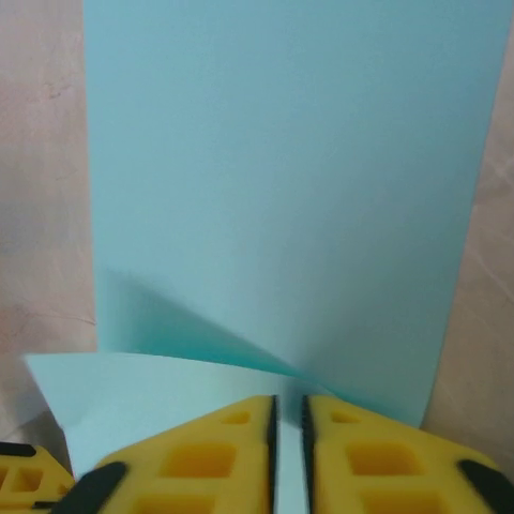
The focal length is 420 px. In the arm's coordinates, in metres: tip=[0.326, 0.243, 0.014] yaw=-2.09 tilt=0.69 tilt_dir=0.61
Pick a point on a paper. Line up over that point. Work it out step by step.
Paper: pixel (285, 149)
Spot straight below the gripper: (297, 412)
Gap right in the image ≈ -0.003 m
Gap up in the image ≈ 0.057 m
Image right, in the arm's axes = (cos(yaw), sin(yaw)) = (cos(-2.09), sin(-2.09)) = (-0.496, -0.868)
Image up, in the arm's axes = (-sin(yaw), cos(yaw)) = (0.868, -0.496)
Move = gap right * image right + gap up * image up = -0.003 * (-0.496, -0.868) + 0.057 * (0.868, -0.496) = (0.051, -0.026) m
Target = tip + move = (0.326, 0.243) + (0.051, -0.026) = (0.377, 0.217) m
Distance to move = sqrt(0.051^2 + (-0.026)^2) = 0.057 m
Lined up already (within 0.02 m)? 0.057 >= 0.02, so no
